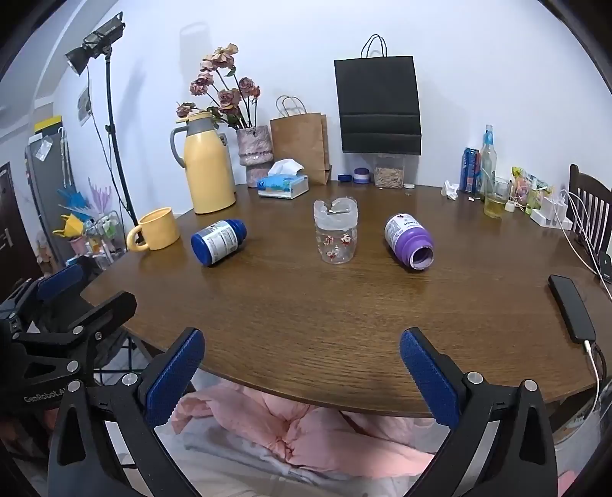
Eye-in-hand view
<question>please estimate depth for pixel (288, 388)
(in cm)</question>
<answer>Around 20.2 cm.</answer>
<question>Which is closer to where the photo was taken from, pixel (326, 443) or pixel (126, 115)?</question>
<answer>Looks like pixel (326, 443).</answer>
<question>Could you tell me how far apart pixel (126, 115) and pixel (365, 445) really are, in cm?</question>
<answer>It's about 183.4 cm.</answer>
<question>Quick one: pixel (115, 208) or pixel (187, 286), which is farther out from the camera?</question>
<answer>Farther: pixel (115, 208)</answer>
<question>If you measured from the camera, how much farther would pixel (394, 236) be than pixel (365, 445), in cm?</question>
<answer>It's 12.7 cm farther away.</answer>
